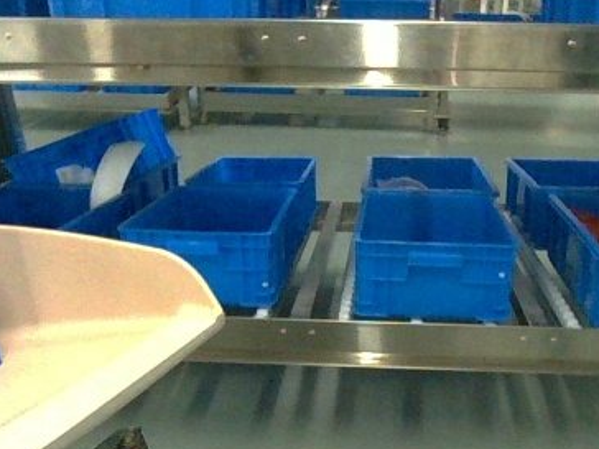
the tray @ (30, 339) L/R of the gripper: left
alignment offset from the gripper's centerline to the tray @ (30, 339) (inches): left 6 / down 4
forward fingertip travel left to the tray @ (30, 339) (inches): 7
